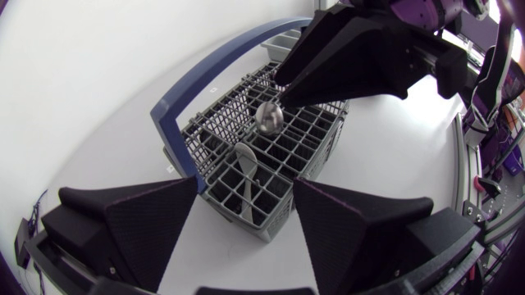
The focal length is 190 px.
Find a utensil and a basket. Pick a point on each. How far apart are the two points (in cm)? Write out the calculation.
Utensil: at (268, 114), depth ≈ 18.0 cm
Basket: at (292, 154), depth ≈ 17.3 cm
Offset across the image ≈ 4.5 cm
Depth offset = 18.0 − 17.3 = 0.7 cm
Total distance = √(offset across the image² + depth offset²) = √(4.5² + 0.7²) = 4.6 cm
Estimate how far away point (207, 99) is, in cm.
44.6
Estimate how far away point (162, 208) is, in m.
0.067
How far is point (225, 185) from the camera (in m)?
0.161
